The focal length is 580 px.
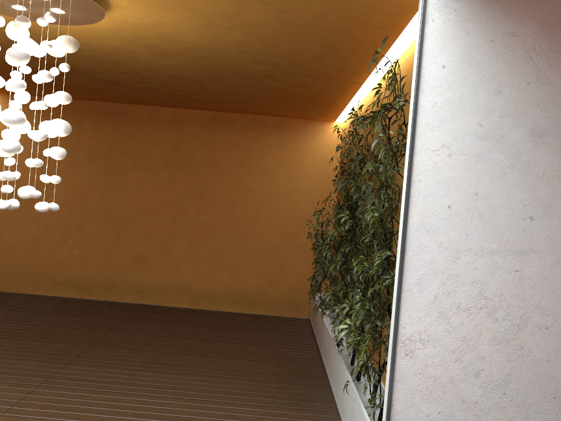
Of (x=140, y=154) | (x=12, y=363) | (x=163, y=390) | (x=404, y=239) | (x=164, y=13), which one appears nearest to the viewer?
(x=404, y=239)

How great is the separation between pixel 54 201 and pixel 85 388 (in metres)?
4.59

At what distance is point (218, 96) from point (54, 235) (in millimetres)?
3456

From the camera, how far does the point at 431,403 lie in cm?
304

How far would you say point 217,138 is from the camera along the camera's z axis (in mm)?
8708

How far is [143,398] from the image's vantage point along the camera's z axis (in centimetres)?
469

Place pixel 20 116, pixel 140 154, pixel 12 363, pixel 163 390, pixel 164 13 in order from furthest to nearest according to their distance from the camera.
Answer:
pixel 140 154
pixel 12 363
pixel 163 390
pixel 164 13
pixel 20 116

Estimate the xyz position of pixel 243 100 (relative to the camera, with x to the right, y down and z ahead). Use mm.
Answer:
(-483, -1443, 7547)

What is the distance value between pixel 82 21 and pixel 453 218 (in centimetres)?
309

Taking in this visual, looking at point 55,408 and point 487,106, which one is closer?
point 487,106

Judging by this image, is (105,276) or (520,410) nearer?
(520,410)

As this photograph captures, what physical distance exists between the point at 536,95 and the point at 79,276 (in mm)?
7341

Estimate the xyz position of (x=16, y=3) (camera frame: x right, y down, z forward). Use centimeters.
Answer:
(-185, -145, 400)

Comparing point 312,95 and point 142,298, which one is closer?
point 312,95

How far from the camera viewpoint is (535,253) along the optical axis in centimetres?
304

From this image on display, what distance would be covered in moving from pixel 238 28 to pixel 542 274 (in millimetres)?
2769

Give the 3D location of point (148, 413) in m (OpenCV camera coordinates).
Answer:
(-1.01, 1.54, 4.39)

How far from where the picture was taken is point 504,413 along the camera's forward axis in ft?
10.00

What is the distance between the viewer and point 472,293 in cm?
304

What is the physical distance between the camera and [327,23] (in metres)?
4.11

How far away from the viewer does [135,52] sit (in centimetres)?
542

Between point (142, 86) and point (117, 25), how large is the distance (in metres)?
2.56

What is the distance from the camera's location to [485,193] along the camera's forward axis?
303 cm
